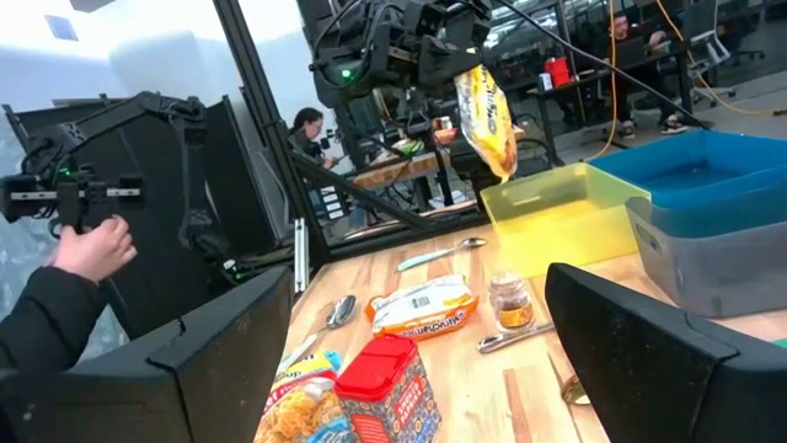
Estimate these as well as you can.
Along the approach direction, how far is the yellow food packet past the fingertips, in metres? Leave out the unit.
0.409
gripper axis vs the yellow food packet: inside 0.04m? True or false?
false
